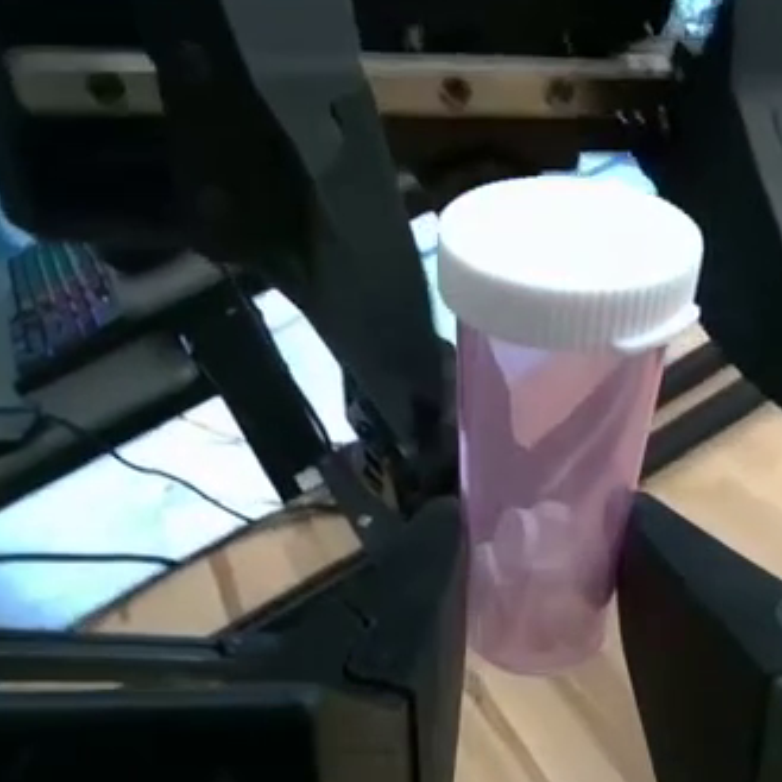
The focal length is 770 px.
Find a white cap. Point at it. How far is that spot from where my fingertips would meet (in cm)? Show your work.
Where the fingertips would meet: pixel (546, 526), depth ≈ 10.9 cm
White cap: pixel (569, 267), depth ≈ 7.4 cm
Forward = object depth − fingertip depth = 7.4 − 10.9 = -3.5 cm
Right of the fingertips ≈ -0.1 cm
Down from the fingertips ≈ -3.1 cm
Straight-line distance = √(forward² + right² + down²) = √((-3.5)² + (-0.1)² + (-3.1)²) = 4.7 cm
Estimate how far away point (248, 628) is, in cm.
52.2
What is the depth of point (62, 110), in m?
0.13
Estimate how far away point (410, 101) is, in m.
0.14
